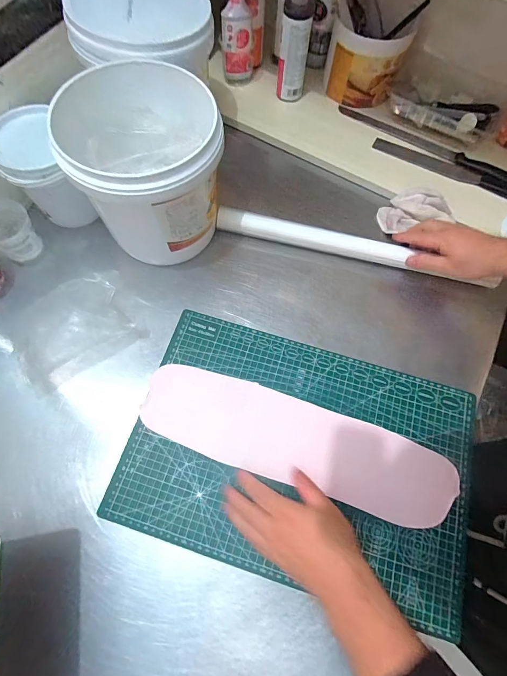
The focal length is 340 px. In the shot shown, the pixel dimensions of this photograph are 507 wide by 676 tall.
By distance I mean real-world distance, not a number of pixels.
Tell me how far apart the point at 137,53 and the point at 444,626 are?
0.78 meters

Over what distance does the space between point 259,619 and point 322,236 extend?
1.716 feet

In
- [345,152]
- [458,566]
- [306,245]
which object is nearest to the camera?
[458,566]

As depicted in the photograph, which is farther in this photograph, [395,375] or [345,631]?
[395,375]

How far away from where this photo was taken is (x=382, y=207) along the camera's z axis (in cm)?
60.6

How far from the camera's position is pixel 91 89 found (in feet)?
1.37

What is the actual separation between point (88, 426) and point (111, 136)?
36.4 centimetres

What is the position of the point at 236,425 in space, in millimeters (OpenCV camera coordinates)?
(-24, 120, 461)

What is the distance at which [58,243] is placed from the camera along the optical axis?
558 millimetres

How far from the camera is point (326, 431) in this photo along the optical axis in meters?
0.46

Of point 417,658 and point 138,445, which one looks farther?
point 138,445

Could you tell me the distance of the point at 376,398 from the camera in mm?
477

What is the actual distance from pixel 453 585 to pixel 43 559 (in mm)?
489

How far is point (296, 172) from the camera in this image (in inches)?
26.14

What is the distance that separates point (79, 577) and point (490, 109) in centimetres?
102.7

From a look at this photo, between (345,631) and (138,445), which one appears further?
(138,445)

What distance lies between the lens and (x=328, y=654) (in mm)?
366

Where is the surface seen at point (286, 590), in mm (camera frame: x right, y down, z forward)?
(38, 292, 387)

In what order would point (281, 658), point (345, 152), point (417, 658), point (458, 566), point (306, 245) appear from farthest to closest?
point (345, 152) → point (306, 245) → point (458, 566) → point (281, 658) → point (417, 658)

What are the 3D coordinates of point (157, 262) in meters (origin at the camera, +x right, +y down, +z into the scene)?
(-0.157, -0.123, 0.546)

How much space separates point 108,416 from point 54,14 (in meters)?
0.58

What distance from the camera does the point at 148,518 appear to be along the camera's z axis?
1.359 feet

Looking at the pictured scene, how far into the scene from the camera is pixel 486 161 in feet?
2.09
